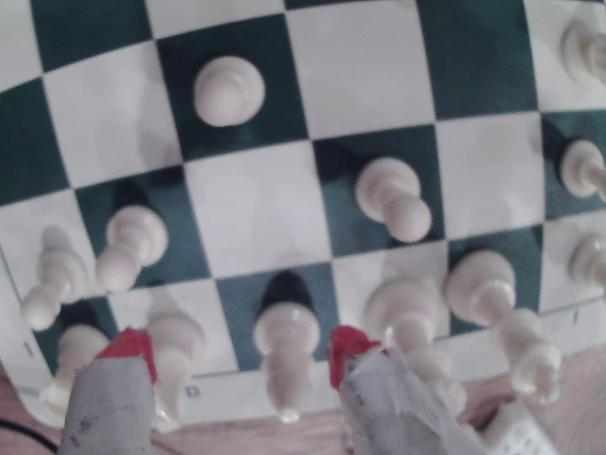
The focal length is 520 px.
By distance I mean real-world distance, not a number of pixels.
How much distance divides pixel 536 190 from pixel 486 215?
0.02m

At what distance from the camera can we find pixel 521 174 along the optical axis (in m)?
0.15

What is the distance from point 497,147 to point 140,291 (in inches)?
4.81

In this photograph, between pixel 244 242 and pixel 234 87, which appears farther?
pixel 244 242

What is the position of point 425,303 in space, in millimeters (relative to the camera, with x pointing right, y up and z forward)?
(39, -24, 159)

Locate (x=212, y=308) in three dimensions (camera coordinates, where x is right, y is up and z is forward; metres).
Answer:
(-0.029, -0.026, 0.164)

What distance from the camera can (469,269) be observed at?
157mm

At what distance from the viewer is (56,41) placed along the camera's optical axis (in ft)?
0.42

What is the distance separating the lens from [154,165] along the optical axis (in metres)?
0.15

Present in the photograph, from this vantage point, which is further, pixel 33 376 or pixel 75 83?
pixel 33 376

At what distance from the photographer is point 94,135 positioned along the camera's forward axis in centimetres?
14.1

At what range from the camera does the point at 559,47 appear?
5.37 inches

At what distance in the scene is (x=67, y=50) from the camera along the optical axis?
13.0cm

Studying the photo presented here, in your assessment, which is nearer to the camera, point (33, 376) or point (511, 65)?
point (511, 65)

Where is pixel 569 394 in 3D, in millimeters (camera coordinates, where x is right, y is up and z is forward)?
(120, -74, 190)

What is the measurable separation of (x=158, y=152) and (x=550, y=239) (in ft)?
0.43

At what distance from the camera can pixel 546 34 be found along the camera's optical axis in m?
0.14

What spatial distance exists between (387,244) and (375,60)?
0.06m

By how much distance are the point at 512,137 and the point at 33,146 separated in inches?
5.87

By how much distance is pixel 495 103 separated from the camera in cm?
14.3

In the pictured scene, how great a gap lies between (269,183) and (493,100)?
0.07 metres
